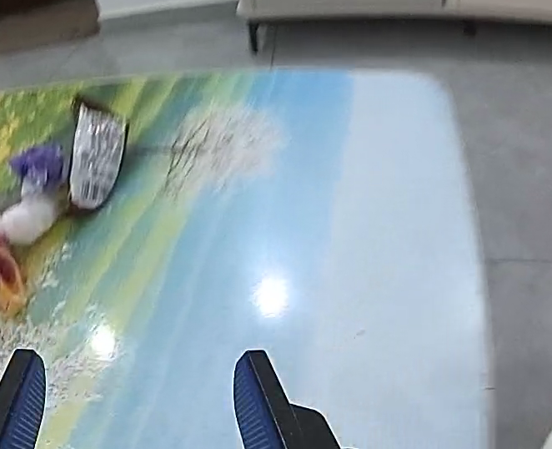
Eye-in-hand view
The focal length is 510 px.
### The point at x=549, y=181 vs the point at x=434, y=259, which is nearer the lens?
The point at x=434, y=259

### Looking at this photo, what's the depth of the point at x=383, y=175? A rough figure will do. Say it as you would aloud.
Thirty-five centimetres

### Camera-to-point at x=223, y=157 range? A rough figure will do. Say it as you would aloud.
Thirty-eight centimetres

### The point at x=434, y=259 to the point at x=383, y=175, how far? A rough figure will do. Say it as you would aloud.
Eight centimetres

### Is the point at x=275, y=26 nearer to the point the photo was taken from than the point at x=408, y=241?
No

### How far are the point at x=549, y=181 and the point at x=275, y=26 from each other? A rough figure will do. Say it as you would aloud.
One hundred eight centimetres

